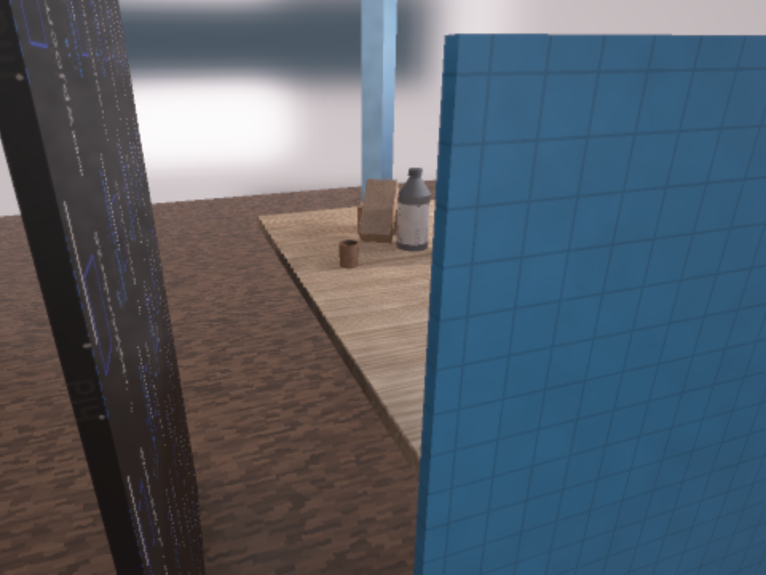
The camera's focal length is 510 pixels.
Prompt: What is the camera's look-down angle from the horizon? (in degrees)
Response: 23

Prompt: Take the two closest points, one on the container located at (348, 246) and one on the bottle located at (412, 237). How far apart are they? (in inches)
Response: 5.1

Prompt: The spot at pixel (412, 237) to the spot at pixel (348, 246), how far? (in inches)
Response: 6.8

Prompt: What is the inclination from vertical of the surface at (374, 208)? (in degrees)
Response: 43

